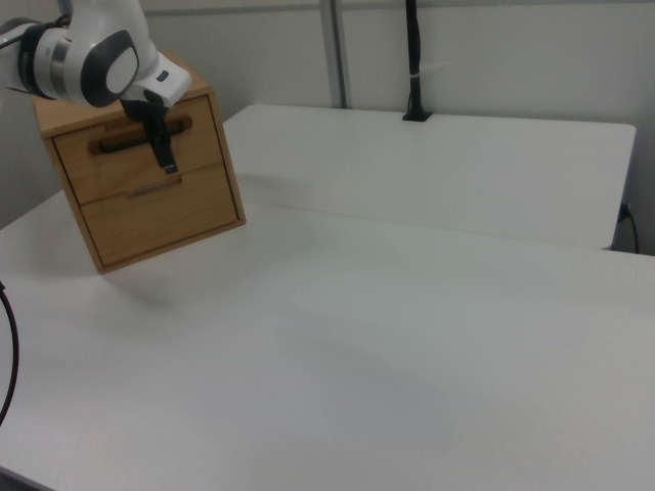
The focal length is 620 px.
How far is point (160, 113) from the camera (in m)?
1.006
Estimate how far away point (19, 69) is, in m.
0.830
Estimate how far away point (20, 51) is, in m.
0.823
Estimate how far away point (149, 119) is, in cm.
100.3
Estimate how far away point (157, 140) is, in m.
1.006
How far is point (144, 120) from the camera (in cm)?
100.3
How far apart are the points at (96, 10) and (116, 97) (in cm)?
11.3
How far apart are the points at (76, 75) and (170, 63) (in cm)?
17.8
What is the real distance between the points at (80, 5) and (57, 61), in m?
0.081
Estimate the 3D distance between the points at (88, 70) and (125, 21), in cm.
9.5
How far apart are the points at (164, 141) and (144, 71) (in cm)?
12.5
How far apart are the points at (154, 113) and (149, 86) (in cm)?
7.5
